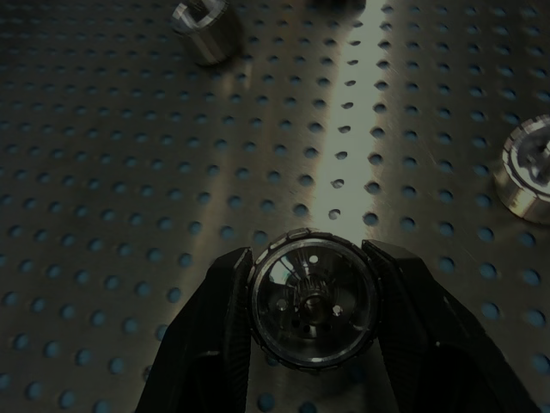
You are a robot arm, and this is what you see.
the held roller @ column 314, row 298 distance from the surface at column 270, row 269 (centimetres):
1.4
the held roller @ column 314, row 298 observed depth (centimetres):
9.1
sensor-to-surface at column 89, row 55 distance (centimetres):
22.2
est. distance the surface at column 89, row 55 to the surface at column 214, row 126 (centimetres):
11.7
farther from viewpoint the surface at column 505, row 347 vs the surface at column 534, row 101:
surface at column 534, row 101
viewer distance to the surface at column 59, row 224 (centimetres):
16.7
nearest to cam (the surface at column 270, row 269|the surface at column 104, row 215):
surface at column 270, row 269
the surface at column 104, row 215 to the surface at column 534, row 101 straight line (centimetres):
21.7
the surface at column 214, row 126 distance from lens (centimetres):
17.9
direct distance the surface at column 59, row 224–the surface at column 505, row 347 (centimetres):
20.0
